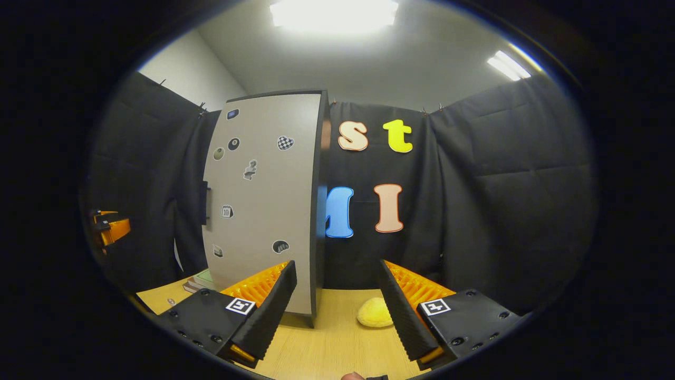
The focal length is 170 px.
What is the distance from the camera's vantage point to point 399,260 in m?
0.938

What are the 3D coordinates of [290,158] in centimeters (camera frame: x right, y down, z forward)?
(-12.5, -10.6, 42.4)

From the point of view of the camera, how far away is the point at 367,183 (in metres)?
0.997

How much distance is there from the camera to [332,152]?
1.016 meters

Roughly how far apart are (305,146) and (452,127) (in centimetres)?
93.6

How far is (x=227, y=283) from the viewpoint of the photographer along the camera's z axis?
1.260 feet

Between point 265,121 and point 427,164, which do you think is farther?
point 427,164

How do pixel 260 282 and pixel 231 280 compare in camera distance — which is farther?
pixel 231 280

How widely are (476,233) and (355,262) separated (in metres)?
0.715

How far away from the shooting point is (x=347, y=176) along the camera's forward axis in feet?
3.279

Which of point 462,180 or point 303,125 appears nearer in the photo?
point 303,125

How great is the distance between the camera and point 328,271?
0.954m

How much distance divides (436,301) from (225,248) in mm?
524

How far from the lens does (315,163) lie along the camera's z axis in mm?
425

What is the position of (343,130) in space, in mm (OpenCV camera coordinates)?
(30, -472, 1039)

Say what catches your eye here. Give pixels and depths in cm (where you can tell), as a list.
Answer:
- wooden table (337,348)
- cabinet (263,200): 41.0 cm

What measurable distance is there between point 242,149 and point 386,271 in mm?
486

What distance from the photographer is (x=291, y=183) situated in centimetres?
41.7
